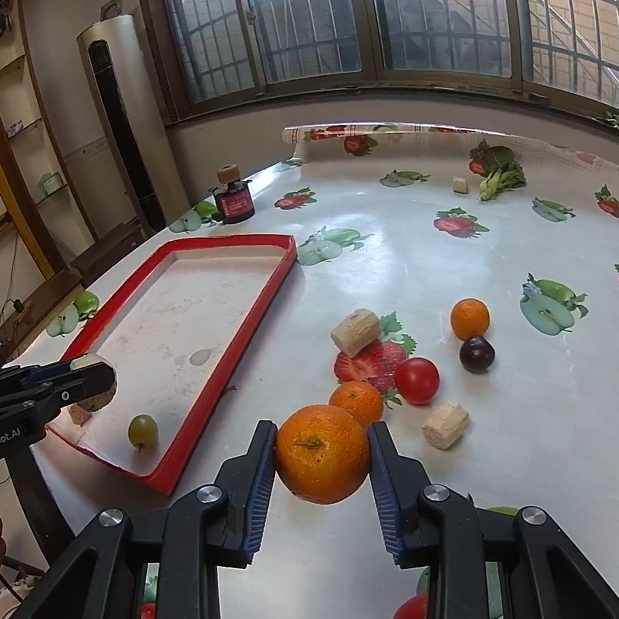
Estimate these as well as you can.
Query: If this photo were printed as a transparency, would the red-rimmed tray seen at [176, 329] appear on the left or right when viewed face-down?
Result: right
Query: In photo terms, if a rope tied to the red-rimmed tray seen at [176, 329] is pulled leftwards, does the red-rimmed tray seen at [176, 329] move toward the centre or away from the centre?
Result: away from the centre
